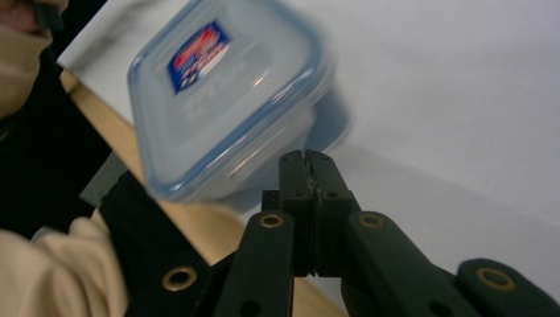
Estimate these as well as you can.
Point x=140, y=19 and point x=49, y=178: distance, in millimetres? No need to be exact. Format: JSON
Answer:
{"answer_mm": 308}
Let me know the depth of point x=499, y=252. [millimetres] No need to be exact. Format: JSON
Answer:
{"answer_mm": 97}
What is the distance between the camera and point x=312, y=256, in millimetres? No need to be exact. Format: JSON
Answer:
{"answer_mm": 80}
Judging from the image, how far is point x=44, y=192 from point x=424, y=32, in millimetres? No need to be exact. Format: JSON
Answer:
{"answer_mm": 558}
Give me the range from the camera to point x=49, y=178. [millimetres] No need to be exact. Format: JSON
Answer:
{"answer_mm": 468}
